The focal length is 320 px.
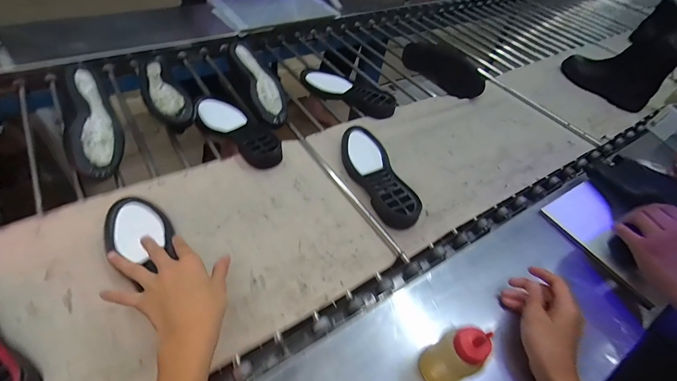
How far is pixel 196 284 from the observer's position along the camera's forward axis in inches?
13.80

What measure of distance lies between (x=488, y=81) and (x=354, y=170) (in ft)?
1.718

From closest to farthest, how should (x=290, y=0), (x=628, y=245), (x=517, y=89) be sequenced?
(x=628, y=245) → (x=517, y=89) → (x=290, y=0)

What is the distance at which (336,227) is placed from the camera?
0.558 metres

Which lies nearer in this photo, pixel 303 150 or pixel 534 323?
pixel 534 323

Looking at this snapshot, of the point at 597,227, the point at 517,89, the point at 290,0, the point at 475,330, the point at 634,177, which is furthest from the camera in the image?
the point at 290,0

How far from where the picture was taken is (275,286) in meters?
0.481

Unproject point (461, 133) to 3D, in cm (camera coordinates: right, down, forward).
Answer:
(28.8, -13.4, 75.4)

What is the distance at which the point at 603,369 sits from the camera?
424mm

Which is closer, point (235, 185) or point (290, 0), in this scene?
point (235, 185)

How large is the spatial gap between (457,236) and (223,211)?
1.352ft

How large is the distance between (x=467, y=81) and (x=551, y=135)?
23.9 cm

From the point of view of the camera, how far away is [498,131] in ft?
2.600

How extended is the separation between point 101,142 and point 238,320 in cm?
41.0

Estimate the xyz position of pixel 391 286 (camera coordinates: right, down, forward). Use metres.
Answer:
(0.082, 0.148, 0.499)

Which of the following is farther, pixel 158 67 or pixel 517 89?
pixel 517 89

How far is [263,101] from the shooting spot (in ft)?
2.302

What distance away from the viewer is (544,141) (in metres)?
0.763

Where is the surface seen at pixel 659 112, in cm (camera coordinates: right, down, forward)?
(77.0, -18.6, 77.5)

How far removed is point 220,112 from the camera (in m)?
0.683

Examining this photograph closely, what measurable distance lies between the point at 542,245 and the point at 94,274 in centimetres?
70.8

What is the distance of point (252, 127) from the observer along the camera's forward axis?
682mm

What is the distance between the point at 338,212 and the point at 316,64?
51.3 cm
